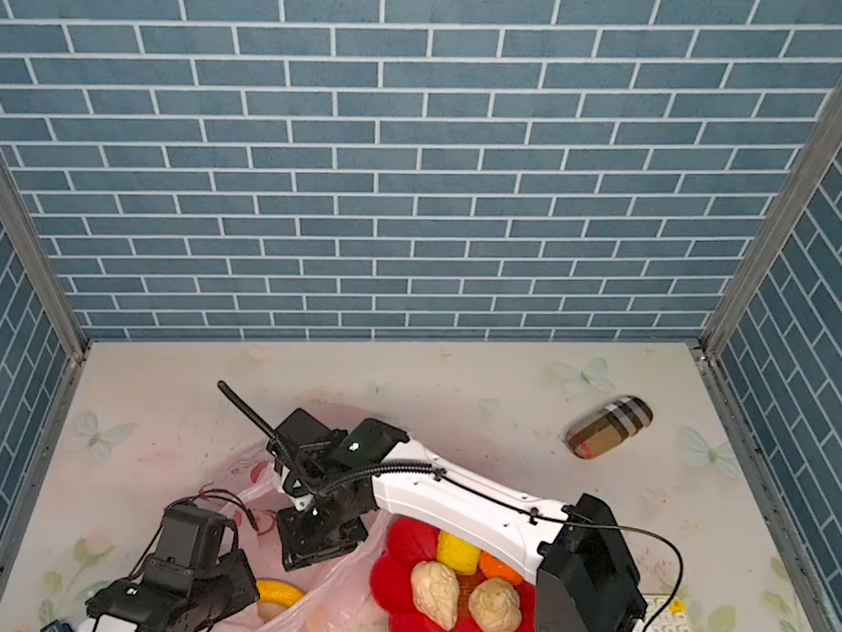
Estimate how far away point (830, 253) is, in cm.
96.7
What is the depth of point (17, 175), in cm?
100.9
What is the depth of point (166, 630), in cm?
60.4
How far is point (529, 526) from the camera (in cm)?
57.1
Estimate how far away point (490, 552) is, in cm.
59.3
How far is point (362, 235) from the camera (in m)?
1.091
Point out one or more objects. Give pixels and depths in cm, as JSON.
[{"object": "plaid glasses case", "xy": [625, 416], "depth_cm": 109.2}]
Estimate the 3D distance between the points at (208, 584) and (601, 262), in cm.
82.5
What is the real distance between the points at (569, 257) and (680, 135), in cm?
24.5
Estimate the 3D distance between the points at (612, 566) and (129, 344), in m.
0.993
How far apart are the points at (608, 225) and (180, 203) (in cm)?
68.3
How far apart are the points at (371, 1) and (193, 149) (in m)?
0.325
